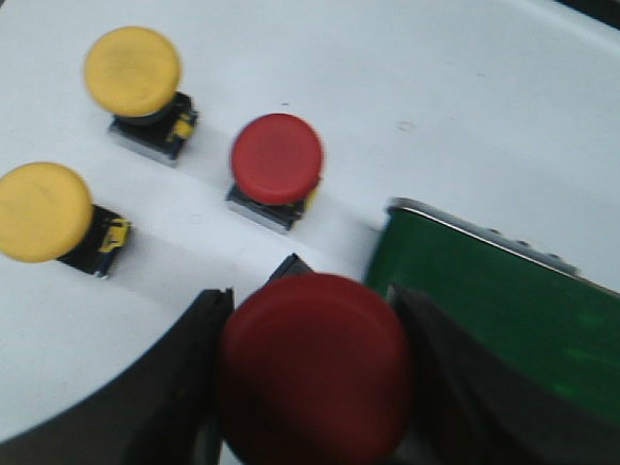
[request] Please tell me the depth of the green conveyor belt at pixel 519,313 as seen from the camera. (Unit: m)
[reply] 0.212 metres
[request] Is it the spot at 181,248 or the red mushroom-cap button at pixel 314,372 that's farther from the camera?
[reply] the spot at 181,248
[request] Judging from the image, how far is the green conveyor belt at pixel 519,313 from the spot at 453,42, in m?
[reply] 0.176 metres
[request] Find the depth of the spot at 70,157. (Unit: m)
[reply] 0.272 metres
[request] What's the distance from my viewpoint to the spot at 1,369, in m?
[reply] 0.254 metres
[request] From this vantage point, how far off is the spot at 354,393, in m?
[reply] 0.097 metres
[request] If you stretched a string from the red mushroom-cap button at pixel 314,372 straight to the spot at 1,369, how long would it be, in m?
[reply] 0.219 metres
